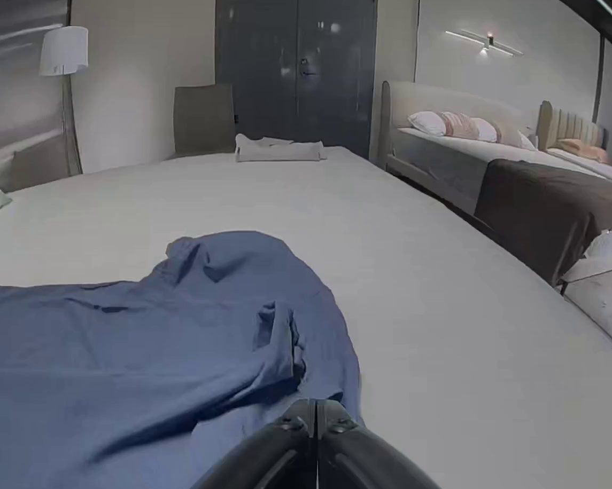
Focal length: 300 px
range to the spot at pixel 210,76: 2.3 m
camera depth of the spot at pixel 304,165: 0.9 m
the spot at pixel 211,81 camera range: 2.3 m
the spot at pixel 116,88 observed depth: 2.1 m
